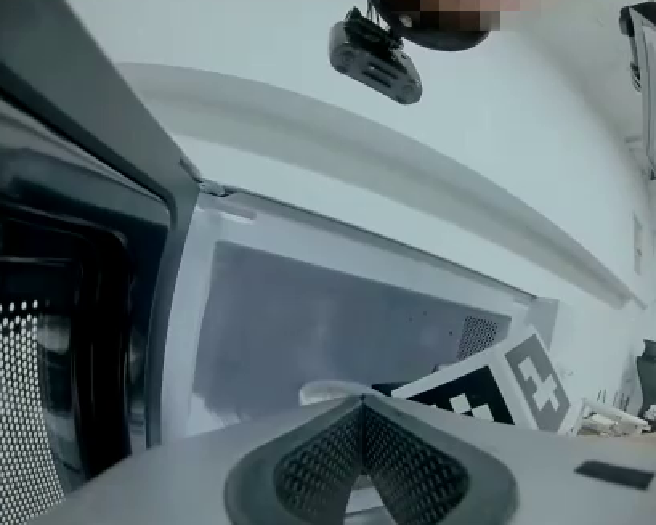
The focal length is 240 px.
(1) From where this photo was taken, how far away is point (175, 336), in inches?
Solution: 4.8 in
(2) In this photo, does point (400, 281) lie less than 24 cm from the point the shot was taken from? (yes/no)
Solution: yes
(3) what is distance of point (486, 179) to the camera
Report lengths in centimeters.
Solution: 67.4 cm
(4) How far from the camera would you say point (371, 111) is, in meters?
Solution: 0.612 m
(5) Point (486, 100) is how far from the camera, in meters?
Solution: 0.704 m
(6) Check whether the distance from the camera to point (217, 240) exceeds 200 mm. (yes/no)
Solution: no
